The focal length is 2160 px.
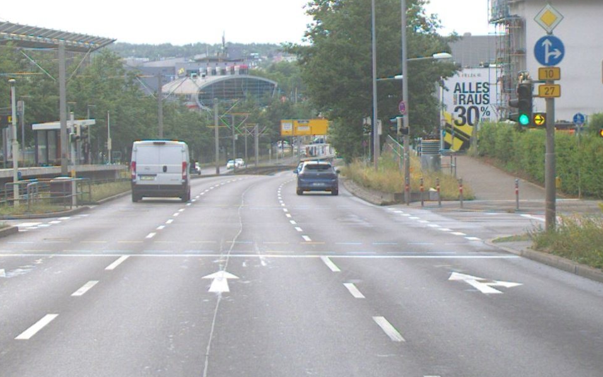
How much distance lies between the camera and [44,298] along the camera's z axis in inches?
898

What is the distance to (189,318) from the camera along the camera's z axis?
2039cm

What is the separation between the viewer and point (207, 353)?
55.2 feet

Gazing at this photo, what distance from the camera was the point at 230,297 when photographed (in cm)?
2330

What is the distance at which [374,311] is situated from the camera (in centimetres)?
2149

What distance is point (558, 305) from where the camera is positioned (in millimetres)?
22501

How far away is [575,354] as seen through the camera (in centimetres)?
1705

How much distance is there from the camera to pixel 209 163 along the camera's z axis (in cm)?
7751

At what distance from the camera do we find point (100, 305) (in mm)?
22003
